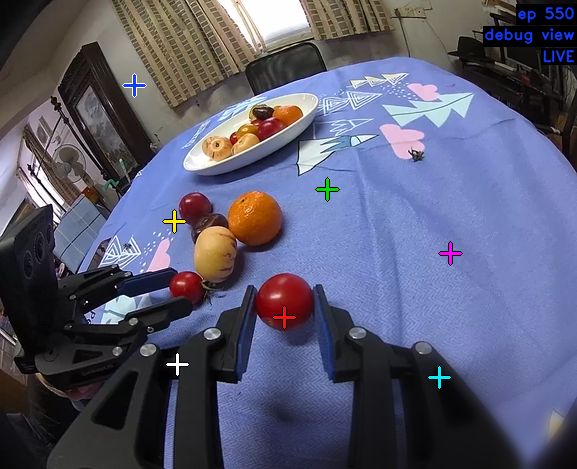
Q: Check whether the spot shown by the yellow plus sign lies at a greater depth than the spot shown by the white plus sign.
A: Yes.
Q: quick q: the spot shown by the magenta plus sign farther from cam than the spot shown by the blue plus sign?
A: No.
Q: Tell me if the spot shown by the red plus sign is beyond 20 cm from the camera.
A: No.
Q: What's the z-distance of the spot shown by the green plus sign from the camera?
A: 20.5 cm.
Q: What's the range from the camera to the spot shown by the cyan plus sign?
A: 5.0 cm.
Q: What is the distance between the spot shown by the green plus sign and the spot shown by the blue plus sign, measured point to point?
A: 183.8 cm.
